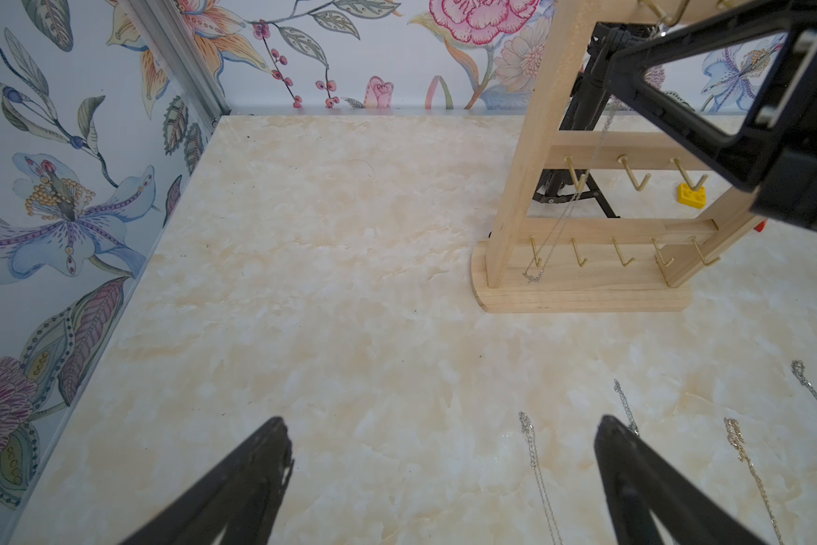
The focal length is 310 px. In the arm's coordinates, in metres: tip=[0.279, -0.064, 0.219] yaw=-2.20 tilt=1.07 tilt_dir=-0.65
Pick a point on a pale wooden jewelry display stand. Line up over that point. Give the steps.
Pale wooden jewelry display stand: at (602, 285)
Where the gripper would land: (433, 470)
Offset right in the picture ≈ 0.189 m
Offset up in the picture ≈ 0.166 m
Picture right, in the arm's axes = (cos(yaw), sin(yaw)) = (cos(-2.20), sin(-2.20)) = (-0.589, -0.808)
Picture up, in the arm's axes = (-sin(yaw), cos(yaw)) = (0.808, -0.589)
Move = offset right × picture right + offset up × picture up = 0.189 × (-0.589, -0.808) + 0.166 × (0.808, -0.589) = (0.023, -0.250) m
Target = tip + move = (0.279, -0.064) + (0.023, -0.250) = (0.302, -0.314) m
Distance to move = √(0.023² + (-0.250)²) = 0.251 m
Lined up before moving (within 0.02 m)? 0.251 ≥ 0.02, so no
